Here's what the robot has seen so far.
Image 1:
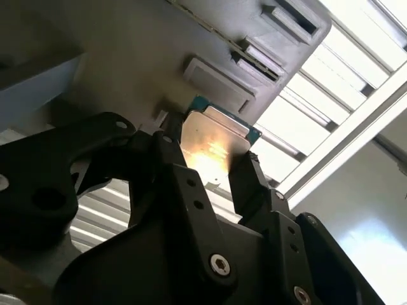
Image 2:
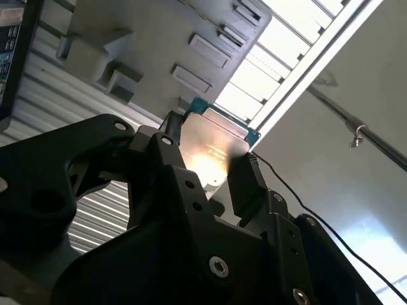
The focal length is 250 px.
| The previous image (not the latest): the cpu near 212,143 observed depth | 140mm |
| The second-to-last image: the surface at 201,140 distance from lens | 138mm |
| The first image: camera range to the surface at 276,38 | 181mm |
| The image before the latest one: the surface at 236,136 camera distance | 140mm |
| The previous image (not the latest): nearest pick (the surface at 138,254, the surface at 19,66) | the surface at 138,254 |
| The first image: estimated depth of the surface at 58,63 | 156mm |
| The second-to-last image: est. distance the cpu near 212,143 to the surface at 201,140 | 6mm |
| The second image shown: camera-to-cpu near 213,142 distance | 144mm |
